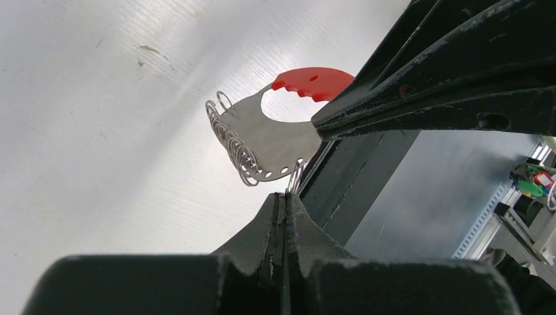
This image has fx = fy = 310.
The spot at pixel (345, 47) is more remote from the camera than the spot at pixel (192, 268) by 36.1 cm.
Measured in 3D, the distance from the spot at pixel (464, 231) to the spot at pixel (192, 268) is 78.7 cm.
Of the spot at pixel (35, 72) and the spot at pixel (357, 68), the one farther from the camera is the spot at pixel (357, 68).
